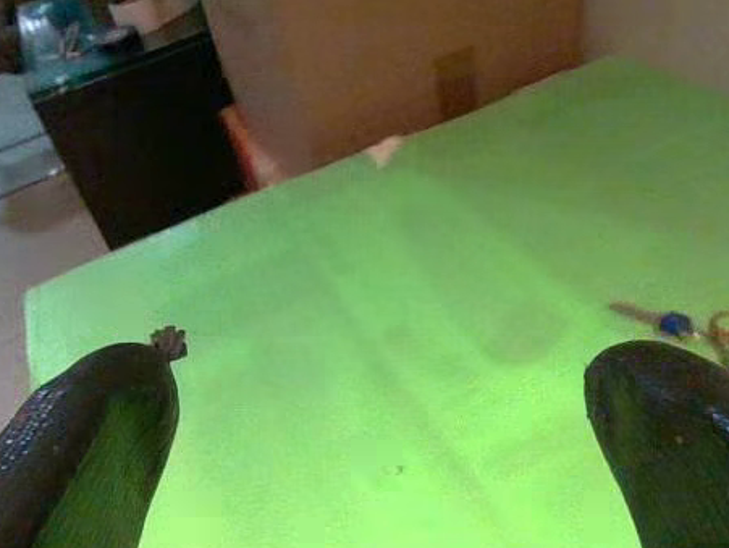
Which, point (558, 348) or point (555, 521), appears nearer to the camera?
point (555, 521)

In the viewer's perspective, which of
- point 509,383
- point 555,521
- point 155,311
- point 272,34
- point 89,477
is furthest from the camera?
point 272,34

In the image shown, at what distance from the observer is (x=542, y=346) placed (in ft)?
1.31

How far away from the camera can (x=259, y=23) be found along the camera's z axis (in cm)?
61.7

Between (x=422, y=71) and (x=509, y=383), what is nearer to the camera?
(x=509, y=383)

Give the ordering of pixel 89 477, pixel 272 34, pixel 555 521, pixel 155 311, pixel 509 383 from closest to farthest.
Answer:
pixel 89 477 < pixel 555 521 < pixel 509 383 < pixel 155 311 < pixel 272 34

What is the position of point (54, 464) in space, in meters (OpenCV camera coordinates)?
(-0.032, 0.020, 0.065)

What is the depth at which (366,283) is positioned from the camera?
0.47 meters

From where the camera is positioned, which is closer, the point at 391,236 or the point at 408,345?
the point at 408,345

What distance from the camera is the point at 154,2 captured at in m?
0.93

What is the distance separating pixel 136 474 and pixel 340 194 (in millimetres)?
499

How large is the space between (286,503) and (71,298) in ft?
0.94

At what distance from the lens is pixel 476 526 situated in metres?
0.31

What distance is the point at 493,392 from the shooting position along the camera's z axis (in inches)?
14.83

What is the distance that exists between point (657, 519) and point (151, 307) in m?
0.46

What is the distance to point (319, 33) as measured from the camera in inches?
23.02

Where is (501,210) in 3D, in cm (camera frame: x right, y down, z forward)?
(10.7, -4.9, 51.9)

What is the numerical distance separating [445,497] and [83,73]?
78.2cm

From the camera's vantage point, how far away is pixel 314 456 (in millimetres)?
358

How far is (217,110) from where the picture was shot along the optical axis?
0.95 metres

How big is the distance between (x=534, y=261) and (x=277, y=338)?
0.19 m

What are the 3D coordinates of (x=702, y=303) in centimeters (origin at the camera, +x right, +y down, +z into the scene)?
(20.7, 1.8, 40.6)

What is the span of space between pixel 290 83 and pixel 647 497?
0.57 m
